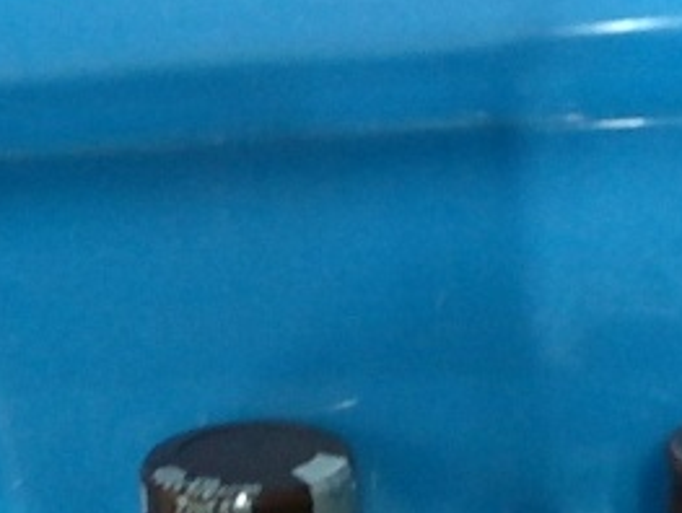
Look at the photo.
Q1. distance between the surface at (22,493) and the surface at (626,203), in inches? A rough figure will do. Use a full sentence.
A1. The estimated distance from the surface at (626,203) to the surface at (22,493) is 4in.

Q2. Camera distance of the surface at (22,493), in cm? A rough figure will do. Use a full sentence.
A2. The range from the camera to the surface at (22,493) is 16cm.

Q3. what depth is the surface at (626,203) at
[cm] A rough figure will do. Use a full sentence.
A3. The camera is separated from the surface at (626,203) by 14cm.

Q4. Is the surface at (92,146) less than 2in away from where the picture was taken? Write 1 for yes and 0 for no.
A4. 0

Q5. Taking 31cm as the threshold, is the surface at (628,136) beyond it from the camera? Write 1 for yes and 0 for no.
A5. 0

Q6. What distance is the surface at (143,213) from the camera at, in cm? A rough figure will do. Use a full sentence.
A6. Seen from the camera, the surface at (143,213) lies at a depth of 15cm.

